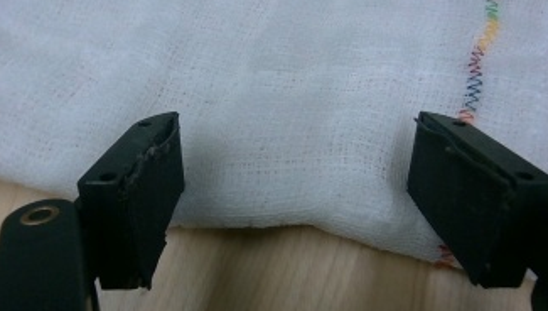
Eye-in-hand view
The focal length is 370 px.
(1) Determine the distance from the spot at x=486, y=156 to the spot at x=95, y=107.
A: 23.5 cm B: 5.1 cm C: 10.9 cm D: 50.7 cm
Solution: C
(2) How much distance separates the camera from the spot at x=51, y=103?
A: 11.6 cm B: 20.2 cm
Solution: A
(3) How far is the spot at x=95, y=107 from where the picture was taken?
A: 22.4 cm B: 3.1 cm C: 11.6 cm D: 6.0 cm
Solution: C
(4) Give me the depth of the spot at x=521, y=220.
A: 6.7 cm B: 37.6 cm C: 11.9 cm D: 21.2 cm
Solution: A
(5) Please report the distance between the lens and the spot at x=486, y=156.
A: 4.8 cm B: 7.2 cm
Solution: B
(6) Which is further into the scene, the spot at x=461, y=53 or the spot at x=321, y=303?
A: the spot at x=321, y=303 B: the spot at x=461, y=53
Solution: B
